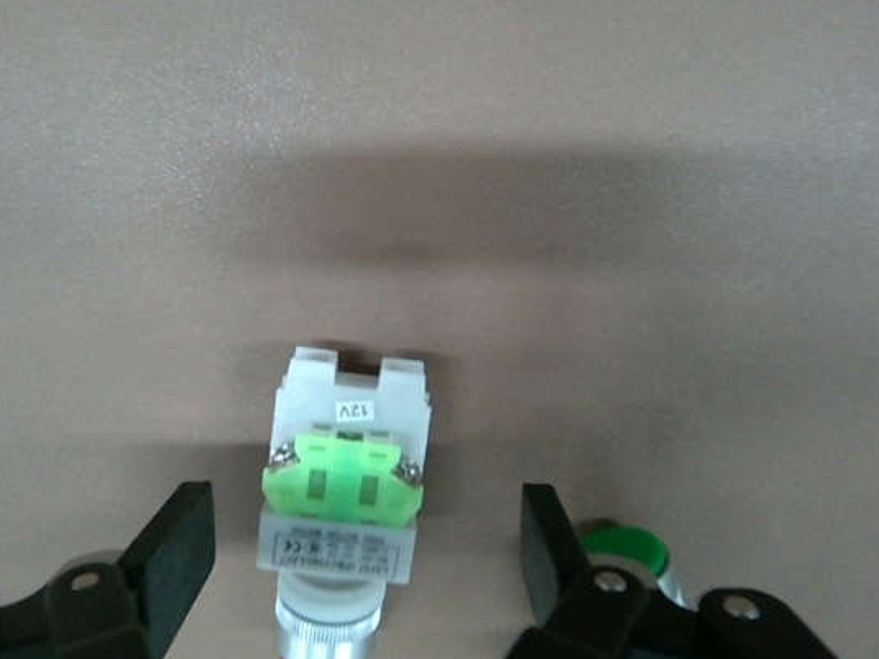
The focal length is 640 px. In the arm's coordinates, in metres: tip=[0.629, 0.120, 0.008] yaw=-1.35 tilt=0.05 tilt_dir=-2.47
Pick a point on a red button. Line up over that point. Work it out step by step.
Red button: at (342, 520)
Where the gripper would land: (366, 528)
Gap right in the picture ≈ -0.005 m
Gap up in the picture ≈ 0.011 m
Picture right, in the arm's axes = (cos(yaw), sin(yaw)) = (cos(-1.35), sin(-1.35)) = (0.219, -0.976)
Picture up, in the arm's axes = (-sin(yaw), cos(yaw)) = (0.976, 0.219)
Move = gap right × picture right + gap up × picture up = -0.005 × (0.219, -0.976) + 0.011 × (0.976, 0.219) = (0.010, 0.007) m
Target = tip + move = (0.629, 0.120) + (0.010, 0.007) = (0.639, 0.127) m
Length of the move = √(0.010² + 0.007²) = 0.012 m
Lined up to begin with (within 0.02 m)? 0.012 < 0.02, so yes
